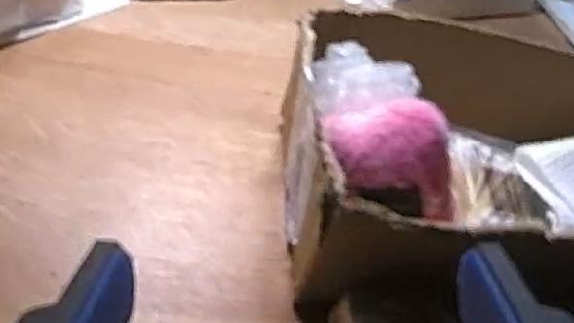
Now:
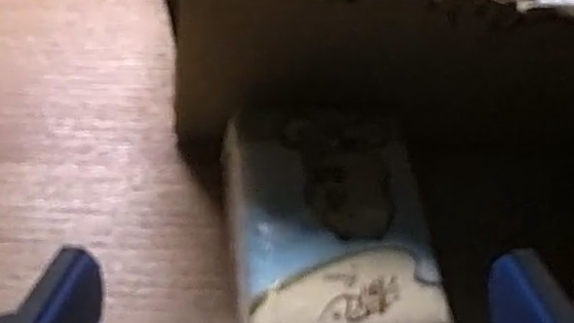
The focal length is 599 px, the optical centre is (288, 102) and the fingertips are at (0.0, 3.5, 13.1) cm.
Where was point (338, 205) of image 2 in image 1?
out of view
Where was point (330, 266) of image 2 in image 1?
out of view
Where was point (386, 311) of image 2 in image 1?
out of view
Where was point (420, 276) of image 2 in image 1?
out of view
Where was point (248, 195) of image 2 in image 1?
out of view
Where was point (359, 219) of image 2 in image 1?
out of view
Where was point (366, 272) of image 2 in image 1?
out of view
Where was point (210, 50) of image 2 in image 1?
[343, 256]
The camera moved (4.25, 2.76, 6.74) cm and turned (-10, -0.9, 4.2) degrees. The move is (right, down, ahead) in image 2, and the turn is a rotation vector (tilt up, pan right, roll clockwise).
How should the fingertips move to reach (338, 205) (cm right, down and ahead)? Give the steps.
In image 1: out of view, so can't triangulate
Depth by eye ~ 13.7 cm
Right of the camera = (x - centre x) * depth / focal length = (338 - 288) * 13.7 / 599 = 1.1 cm
Down from the camera = (y - centre y) * depth / focal length = (205 - 102) * 13.7 / 599 = 2.4 cm
From the fingertips = (right, down, depth) - fingertips = (1.1, 2.4, 13.7) - (0.0, 3.5, 13.1) = (1.1, -1.1, 0.6) cm
Between the fingers? maybe
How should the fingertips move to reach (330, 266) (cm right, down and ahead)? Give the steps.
In image 1: out of view, so can't triangulate
Depth by eye ~ 12.6 cm
Right of the camera ~ 0.9 cm
Down from the camera ~ 3.6 cm
From the fingertips = (right, down, depth) - fingertips = (0.9, 3.6, 12.6) - (0.0, 3.5, 13.1) = (0.9, 0.1, -0.5) cm
Between the fingers? yes
